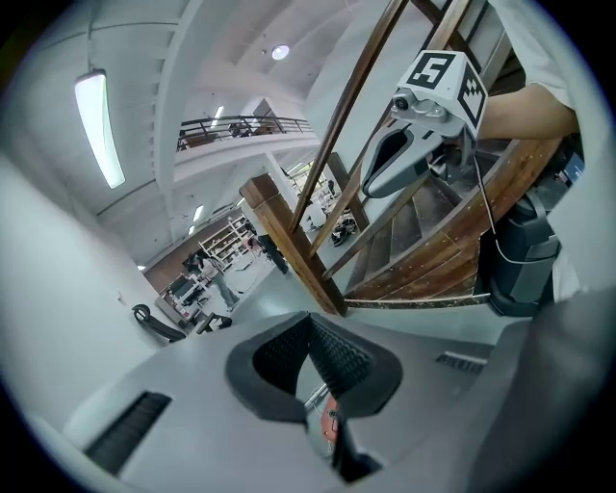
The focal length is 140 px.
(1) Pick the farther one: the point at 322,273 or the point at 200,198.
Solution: the point at 200,198
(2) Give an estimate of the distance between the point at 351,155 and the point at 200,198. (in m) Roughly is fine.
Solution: about 4.2 meters
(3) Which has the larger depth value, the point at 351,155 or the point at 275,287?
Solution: the point at 275,287
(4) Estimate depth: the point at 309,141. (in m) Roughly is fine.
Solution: about 4.7 meters
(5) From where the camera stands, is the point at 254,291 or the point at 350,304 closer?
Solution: the point at 350,304
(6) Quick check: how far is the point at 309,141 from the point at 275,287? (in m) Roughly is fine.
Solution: about 5.1 meters
